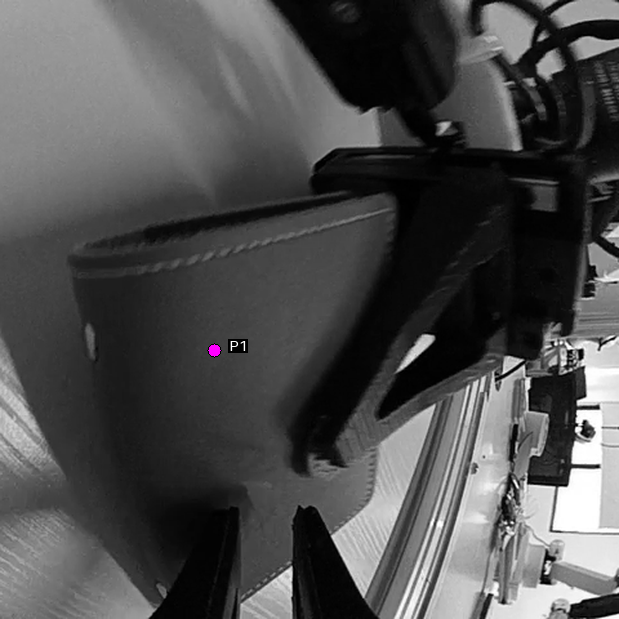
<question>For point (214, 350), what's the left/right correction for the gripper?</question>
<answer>left: 0.009 metres</answer>
